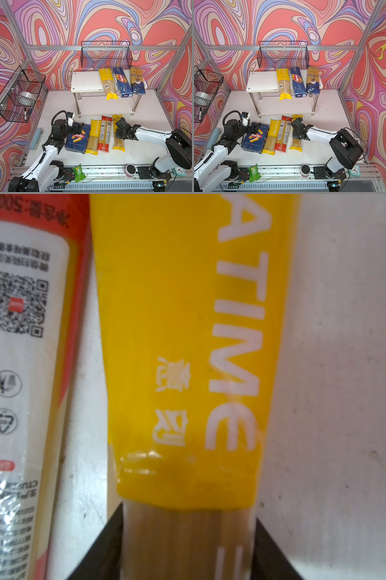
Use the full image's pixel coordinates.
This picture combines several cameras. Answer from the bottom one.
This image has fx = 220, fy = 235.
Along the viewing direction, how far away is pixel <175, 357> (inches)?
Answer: Roughly 2.6 inches.
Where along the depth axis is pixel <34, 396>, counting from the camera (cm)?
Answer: Roughly 8.9 centimetres.
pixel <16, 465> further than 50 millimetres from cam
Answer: Yes.
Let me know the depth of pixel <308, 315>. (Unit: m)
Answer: Roughly 0.095 metres.
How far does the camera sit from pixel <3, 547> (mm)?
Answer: Roughly 91 millimetres.
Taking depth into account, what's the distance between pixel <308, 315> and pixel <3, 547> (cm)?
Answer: Roughly 16.4 centimetres.
